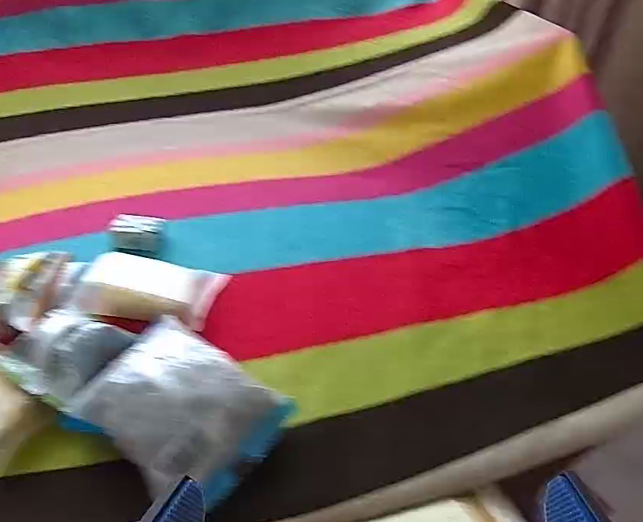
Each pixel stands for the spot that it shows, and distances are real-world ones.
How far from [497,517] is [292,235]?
0.225m

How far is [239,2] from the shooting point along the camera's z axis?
0.546 metres

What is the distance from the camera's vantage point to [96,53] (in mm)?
485

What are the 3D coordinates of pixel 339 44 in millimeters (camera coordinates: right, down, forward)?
(15, -268, 538)

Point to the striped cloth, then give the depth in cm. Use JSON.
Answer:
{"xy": [373, 211], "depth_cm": 36.7}

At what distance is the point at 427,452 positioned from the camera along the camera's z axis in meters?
0.213

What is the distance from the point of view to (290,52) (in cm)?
53.1

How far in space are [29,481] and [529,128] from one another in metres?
0.443

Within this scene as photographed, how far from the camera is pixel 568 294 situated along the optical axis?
31.9 centimetres

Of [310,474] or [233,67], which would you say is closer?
[310,474]

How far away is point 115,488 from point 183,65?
0.467 meters

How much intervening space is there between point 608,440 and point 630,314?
0.114 metres

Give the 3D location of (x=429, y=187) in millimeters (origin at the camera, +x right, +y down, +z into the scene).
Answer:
(89, -64, 391)

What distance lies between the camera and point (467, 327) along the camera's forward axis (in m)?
0.283

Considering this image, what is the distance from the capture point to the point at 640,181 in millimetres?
787

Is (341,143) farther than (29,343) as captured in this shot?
Yes

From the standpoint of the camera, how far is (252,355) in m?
0.249

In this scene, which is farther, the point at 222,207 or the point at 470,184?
the point at 470,184
